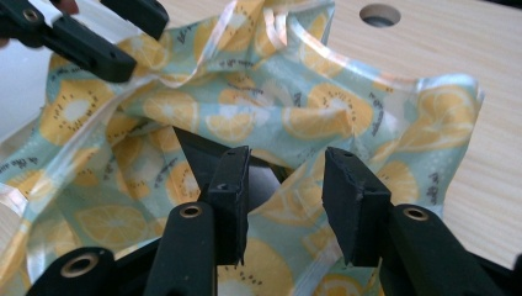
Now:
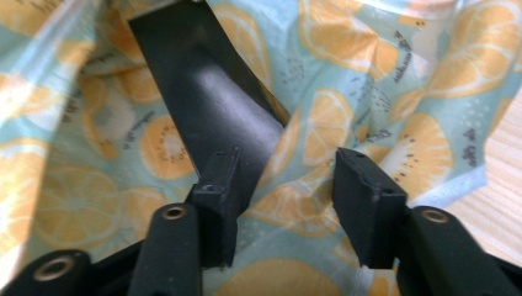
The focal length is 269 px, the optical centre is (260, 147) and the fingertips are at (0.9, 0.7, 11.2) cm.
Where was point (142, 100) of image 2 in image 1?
[168, 149]
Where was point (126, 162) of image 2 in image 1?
[156, 197]
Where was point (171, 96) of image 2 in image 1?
[188, 147]
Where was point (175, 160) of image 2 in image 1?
[193, 195]
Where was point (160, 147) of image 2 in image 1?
[181, 185]
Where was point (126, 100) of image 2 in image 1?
[156, 150]
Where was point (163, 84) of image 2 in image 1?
[182, 138]
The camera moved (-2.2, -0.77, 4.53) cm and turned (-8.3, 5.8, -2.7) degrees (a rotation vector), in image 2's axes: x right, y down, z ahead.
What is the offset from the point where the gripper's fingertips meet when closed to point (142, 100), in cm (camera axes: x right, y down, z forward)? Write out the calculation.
In image 1: (168, 149)
Lens distortion: small
With the camera's turn undone = (168, 149) rotated by (8.3, -5.8, 2.7) degrees = (136, 104)
Disparity in x = 136 - 142 = -6 px, too small to triangulate
Estimated depth ≈ 18.7 cm
Right of the camera = (x - centre x) * depth / focal length = (142 - 260) * 18.7 / 269 = -8.2 cm
Down from the camera = (y - centre y) * depth / focal length = (100 - 147) * 18.7 / 269 = -3.3 cm
Offset = (right, down, depth) - fingertips = (-8.2, -3.3, 18.7) - (0.9, 0.7, 11.2) = (-9.1, -4.0, 7.5) cm
Between the fingers? no
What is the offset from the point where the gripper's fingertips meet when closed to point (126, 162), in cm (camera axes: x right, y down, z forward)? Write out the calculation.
In image 1: (156, 197)
Lens distortion: small
With the camera's turn undone = (156, 197) rotated by (8.3, -5.8, 2.7) degrees = (124, 153)
Disparity in y = 153 - 162 = -9 px, too small to triangulate
Estimated depth ≈ 17.5 cm
Right of the camera = (x - centre x) * depth / focal length = (126 - 260) * 17.5 / 269 = -8.7 cm
Down from the camera = (y - centre y) * depth / focal length = (162 - 147) * 17.5 / 269 = 1.0 cm
Offset = (right, down, depth) - fingertips = (-8.7, 1.0, 17.5) - (0.9, 0.7, 11.2) = (-9.6, 0.3, 6.3) cm
Between the fingers? no
